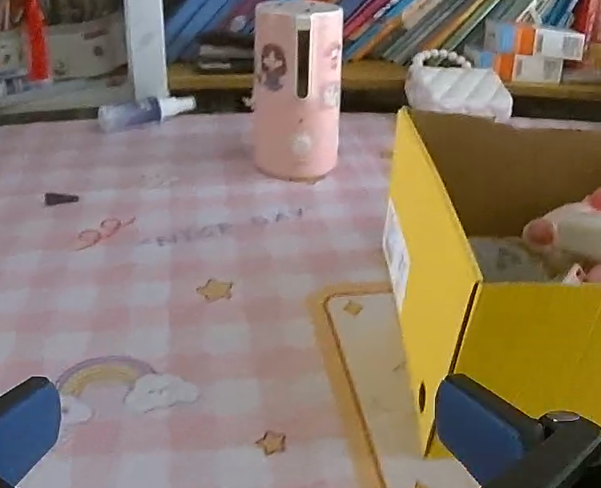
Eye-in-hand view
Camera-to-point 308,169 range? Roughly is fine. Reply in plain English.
I'd estimate 574 millimetres.
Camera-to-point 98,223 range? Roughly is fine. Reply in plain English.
I'd estimate 496 millimetres.
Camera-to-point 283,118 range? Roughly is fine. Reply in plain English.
I'd estimate 549 millimetres.
